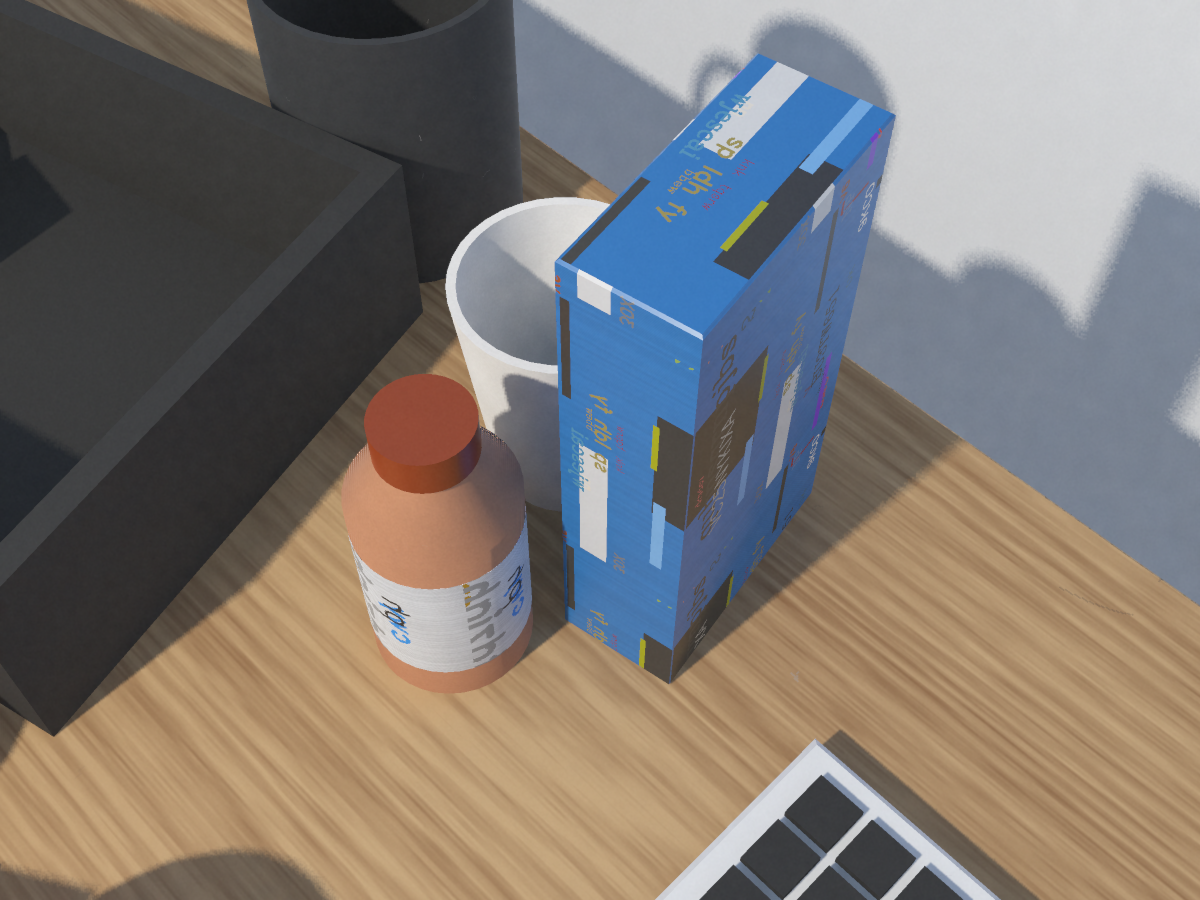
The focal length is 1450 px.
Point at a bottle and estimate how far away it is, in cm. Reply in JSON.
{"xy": [439, 537], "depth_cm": 38.9}
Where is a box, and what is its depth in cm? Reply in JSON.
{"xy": [708, 354], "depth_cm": 32.6}
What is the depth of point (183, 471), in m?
0.446
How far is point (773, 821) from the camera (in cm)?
41.7
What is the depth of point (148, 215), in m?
0.570
